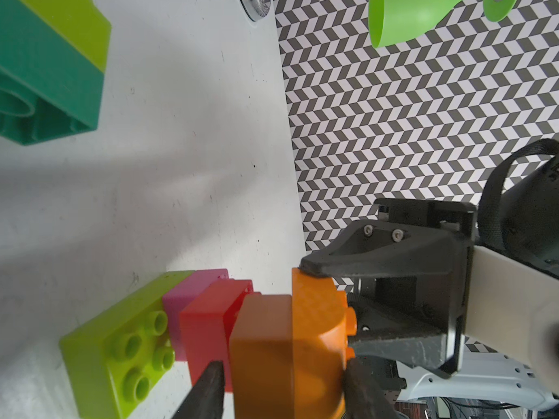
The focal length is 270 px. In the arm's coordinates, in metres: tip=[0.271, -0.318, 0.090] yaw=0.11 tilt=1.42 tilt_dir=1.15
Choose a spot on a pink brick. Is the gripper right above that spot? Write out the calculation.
Pink brick: at (183, 294)
Spot straight below the gripper: (144, 368)
Offset right in the picture: about 0.006 m
Offset up in the picture: about 0.028 m
Picture right, in the arm's axes = (cos(yaw), sin(yaw)) = (cos(0.11), sin(0.11)) = (0.994, 0.110)
Picture up, in the arm's axes = (-sin(yaw), cos(yaw)) = (-0.110, 0.994)
Move = offset right * picture right + offset up * picture up = 0.006 * (0.994, 0.110) + 0.028 * (-0.110, 0.994) = (0.003, 0.028) m
New position = tip + move = (0.271, -0.318) + (0.003, 0.028) = (0.274, -0.290) m
Length of the move = sqrt(0.003^2 + 0.028^2) = 0.028 m
Lined up (within 0.02 m)? 0.028 >= 0.02, so no
